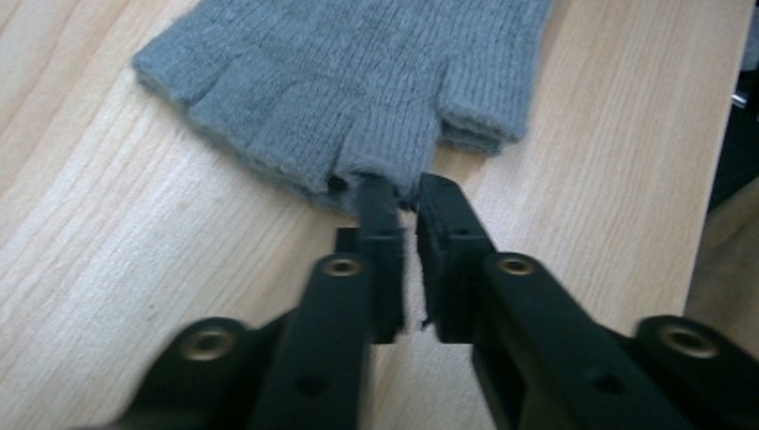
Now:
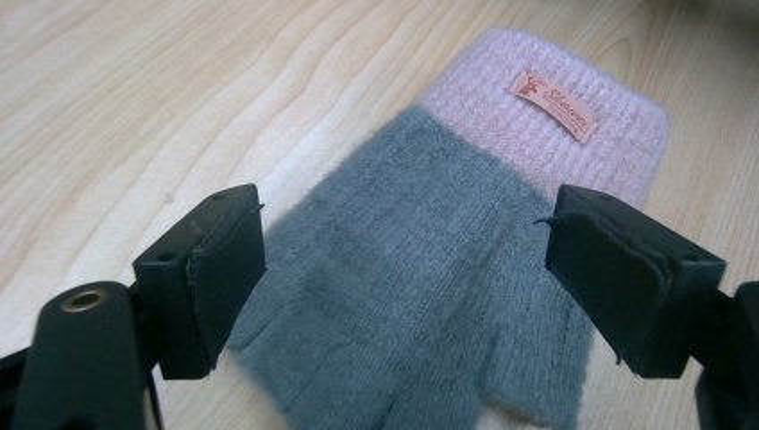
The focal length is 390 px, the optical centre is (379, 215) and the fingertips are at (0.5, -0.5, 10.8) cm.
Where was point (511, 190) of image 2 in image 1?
out of view
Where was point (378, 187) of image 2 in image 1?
out of view
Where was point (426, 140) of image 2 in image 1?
out of view
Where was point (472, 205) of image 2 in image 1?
out of view
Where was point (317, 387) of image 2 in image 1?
[275, 120]
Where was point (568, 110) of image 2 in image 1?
out of view
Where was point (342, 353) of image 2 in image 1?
[296, 89]
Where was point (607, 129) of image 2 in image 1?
out of view
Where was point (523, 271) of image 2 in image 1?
[467, 12]
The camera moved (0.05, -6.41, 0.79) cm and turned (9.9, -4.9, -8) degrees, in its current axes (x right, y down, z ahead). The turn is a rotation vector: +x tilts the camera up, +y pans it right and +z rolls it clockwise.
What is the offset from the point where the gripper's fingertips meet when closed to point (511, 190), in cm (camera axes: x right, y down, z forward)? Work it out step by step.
In image 1: out of view, so can't triangulate
Estimated depth ≈ 12.8 cm
Right of the camera = (x - centre x) * depth / focal length = (511 - 379) * 12.8 / 390 = 4.3 cm
Down from the camera = (y - centre y) * depth / focal length = (190 - 215) * 12.8 / 390 = -0.8 cm
Offset = (right, down, depth) - fingertips = (4.3, -0.8, 12.8) - (0.5, -0.5, 10.8) = (3.8, -0.3, 2.0) cm
Would the fingertips close on that exact spot? no
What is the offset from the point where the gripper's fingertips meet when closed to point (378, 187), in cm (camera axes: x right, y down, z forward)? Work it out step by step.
In image 1: out of view, so can't triangulate
Estimated depth ≈ 13.9 cm
Right of the camera = (x - centre x) * depth / focal length = (378 - 379) * 13.9 / 390 = 0.0 cm
Down from the camera = (y - centre y) * depth / focal length = (187 - 215) * 13.9 / 390 = -1.0 cm
Offset = (right, down, depth) - fingertips = (0.0, -1.0, 13.9) - (0.5, -0.5, 10.8) = (-0.5, -0.5, 3.1) cm
Would the fingertips close on that exact spot? no
